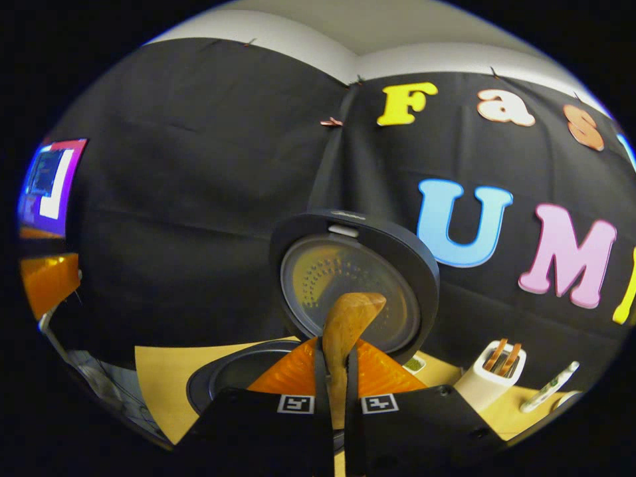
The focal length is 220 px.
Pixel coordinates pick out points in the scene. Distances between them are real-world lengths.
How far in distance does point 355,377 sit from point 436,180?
722 mm

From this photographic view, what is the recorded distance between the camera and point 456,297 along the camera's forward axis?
54.3 centimetres

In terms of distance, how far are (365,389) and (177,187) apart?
977 mm

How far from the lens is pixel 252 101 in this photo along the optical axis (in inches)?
31.50

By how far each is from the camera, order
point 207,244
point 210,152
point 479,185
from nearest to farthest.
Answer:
point 479,185
point 210,152
point 207,244

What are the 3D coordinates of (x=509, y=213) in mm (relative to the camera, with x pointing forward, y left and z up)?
(453, -583, 94)

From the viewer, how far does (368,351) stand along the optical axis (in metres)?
0.108

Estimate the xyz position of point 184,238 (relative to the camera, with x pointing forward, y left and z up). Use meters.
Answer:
(0.823, 0.602, 0.002)

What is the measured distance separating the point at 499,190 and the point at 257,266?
106.7 centimetres

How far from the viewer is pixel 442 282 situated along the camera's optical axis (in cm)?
58.0

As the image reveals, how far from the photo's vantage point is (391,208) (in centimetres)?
70.6

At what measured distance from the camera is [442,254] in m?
0.591

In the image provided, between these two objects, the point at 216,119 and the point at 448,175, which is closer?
the point at 448,175

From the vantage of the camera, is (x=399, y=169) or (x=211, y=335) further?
(x=211, y=335)

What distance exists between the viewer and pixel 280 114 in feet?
2.971

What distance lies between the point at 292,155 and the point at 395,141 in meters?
0.480

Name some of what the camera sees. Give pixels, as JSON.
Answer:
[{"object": "small bottle", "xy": [547, 392]}, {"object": "light wooden table", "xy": [164, 385]}, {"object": "open rice cooker", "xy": [354, 284]}, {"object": "white toaster", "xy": [494, 379]}]

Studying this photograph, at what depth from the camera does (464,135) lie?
0.545 metres
